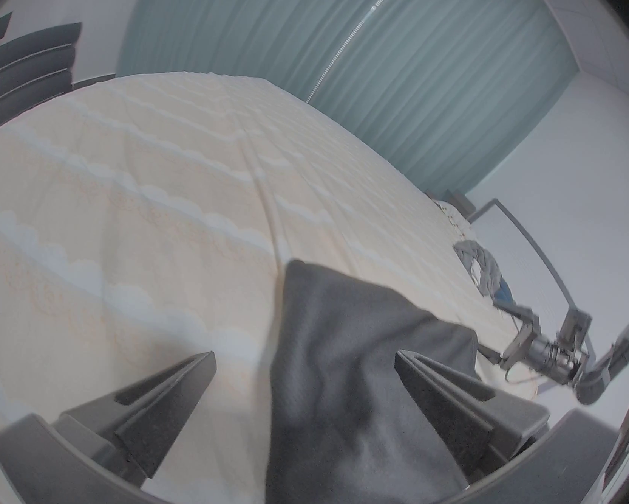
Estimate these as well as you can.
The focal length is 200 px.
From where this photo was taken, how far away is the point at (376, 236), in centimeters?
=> Depth: 28 cm.
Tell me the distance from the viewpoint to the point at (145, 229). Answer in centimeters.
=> The depth is 9 cm.
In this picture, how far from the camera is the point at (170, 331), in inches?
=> I'd estimate 3 in.
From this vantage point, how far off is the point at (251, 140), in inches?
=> The point at (251, 140) sits about 10 in away.
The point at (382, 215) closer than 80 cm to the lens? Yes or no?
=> yes
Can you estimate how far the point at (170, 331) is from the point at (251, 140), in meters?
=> Looks like 0.26 m.
